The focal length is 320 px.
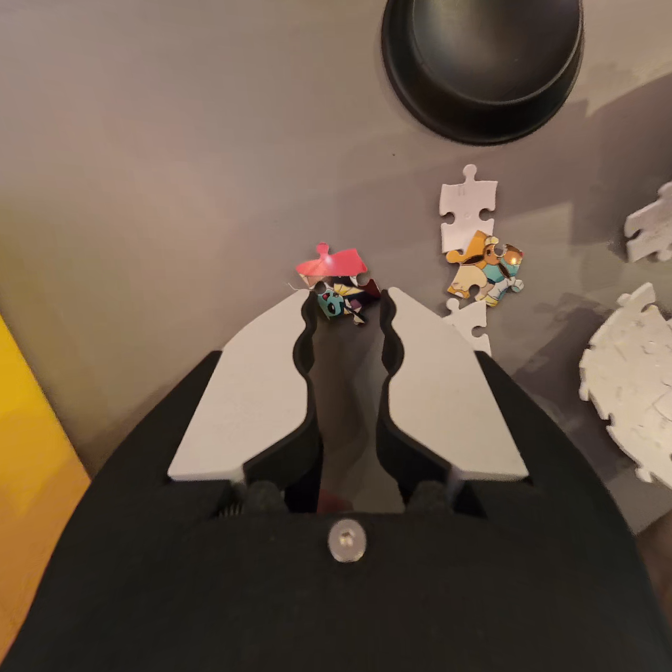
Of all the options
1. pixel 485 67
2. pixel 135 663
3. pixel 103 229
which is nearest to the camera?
pixel 135 663

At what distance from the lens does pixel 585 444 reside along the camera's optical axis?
0.495ft

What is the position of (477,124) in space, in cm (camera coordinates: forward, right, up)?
(13.2, 6.2, 9.3)

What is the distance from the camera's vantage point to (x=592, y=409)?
0.149 m

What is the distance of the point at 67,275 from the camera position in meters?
0.146

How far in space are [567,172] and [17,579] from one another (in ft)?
0.858

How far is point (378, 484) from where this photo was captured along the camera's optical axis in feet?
0.504

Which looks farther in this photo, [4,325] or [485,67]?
[4,325]

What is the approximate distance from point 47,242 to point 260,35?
0.131m

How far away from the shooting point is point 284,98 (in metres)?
0.138

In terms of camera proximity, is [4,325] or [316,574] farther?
[4,325]

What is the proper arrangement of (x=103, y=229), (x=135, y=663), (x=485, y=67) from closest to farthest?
(x=135, y=663) → (x=485, y=67) → (x=103, y=229)

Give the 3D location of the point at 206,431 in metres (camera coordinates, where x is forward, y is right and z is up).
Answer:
(0.072, -0.028, -0.020)

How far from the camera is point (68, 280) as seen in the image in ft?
0.480

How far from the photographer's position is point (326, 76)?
13.7 centimetres

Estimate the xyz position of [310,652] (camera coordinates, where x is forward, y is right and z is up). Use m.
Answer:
(0.042, -0.003, -0.038)

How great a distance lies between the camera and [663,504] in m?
0.153

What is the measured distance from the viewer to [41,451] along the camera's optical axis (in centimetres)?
13.7

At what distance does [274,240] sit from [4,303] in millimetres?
122

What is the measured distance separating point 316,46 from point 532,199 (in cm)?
12.0

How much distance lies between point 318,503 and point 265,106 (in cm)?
18.3

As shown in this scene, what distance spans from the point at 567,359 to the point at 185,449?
0.532 ft

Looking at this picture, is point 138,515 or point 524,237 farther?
point 524,237
